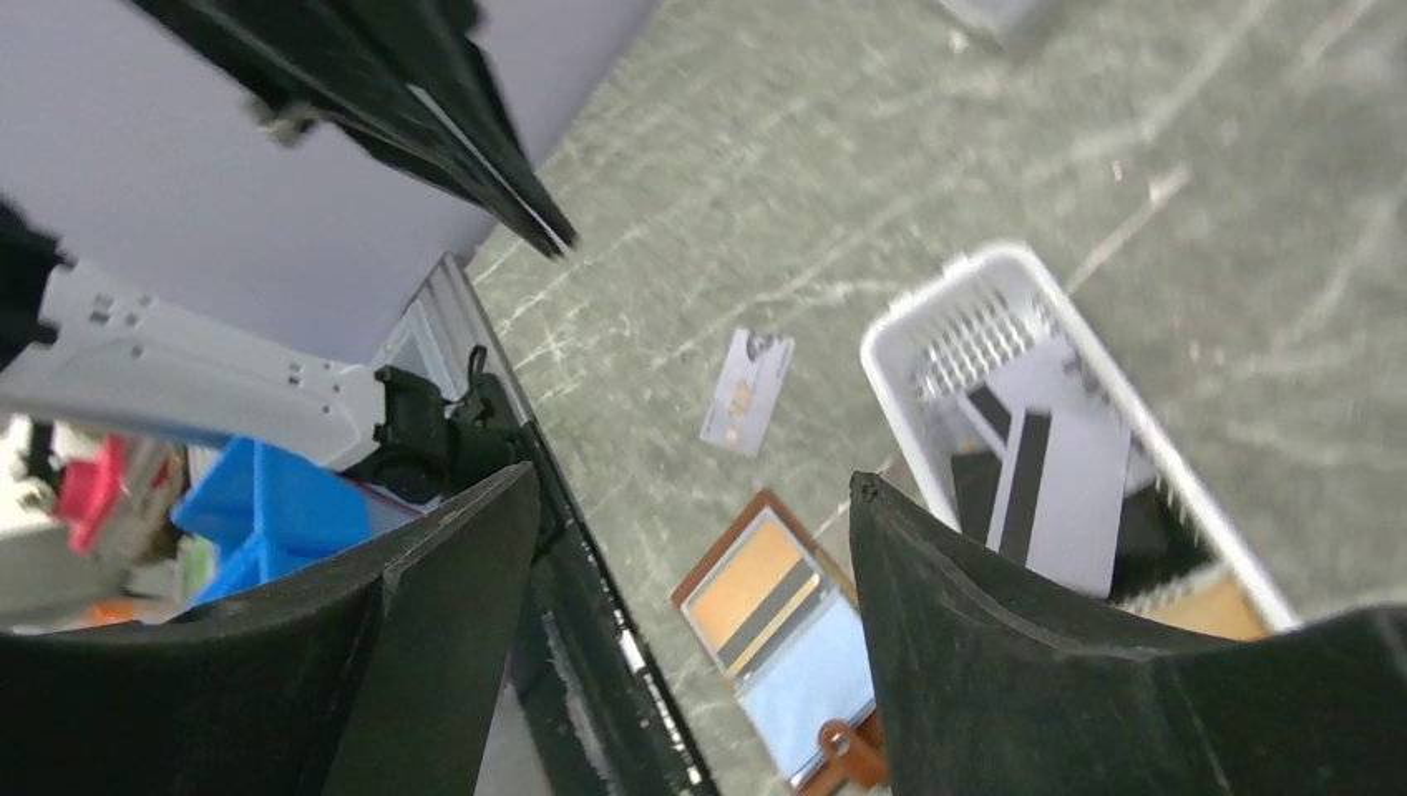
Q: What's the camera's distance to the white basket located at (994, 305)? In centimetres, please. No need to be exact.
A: 41 centimetres
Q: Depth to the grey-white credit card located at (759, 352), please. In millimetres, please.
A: 509 millimetres
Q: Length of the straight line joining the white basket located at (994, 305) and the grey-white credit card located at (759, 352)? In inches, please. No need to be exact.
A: 6 inches
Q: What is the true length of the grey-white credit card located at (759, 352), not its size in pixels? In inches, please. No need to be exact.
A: 3 inches
